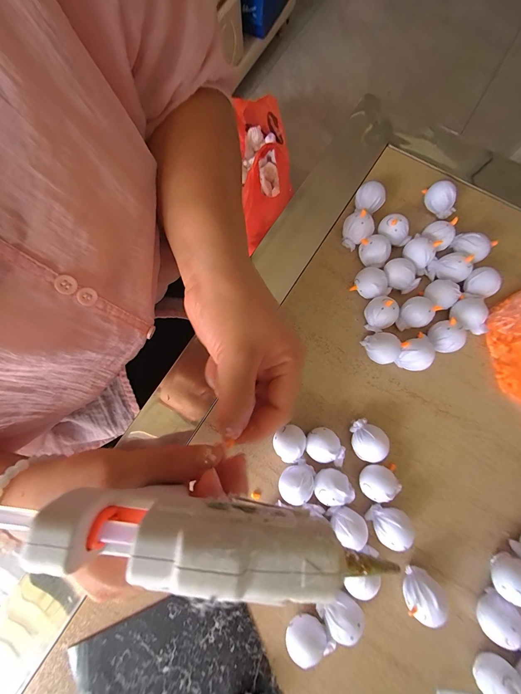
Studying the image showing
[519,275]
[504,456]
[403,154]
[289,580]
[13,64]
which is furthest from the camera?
[403,154]

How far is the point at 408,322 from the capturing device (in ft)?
0.792

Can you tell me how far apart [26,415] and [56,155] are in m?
0.172

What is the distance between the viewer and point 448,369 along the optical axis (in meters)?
0.247

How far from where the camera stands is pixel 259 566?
9.7 centimetres

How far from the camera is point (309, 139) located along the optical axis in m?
1.364

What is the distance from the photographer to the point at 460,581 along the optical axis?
21.5 centimetres

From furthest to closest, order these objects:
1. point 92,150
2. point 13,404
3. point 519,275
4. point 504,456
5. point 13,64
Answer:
point 519,275
point 504,456
point 13,404
point 92,150
point 13,64

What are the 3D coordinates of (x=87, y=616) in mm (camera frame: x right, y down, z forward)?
(-128, 199, 213)

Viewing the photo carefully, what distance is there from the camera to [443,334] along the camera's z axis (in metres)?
0.232

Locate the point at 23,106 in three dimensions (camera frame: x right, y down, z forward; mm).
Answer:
(-111, -113, 135)

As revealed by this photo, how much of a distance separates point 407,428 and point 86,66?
316 millimetres

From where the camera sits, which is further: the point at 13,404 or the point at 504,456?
the point at 504,456

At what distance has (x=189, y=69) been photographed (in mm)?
206

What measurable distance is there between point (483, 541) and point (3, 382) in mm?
353

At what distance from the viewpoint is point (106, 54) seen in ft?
0.543

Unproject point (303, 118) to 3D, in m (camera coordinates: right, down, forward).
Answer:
(0.198, -1.051, 1.325)

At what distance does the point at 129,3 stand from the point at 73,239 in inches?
5.24

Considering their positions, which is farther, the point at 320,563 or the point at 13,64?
the point at 13,64

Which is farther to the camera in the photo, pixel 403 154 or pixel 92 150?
pixel 403 154

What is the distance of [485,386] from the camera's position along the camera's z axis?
242 mm

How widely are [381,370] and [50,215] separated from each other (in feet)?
0.834

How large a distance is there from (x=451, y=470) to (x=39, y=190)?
0.334 meters
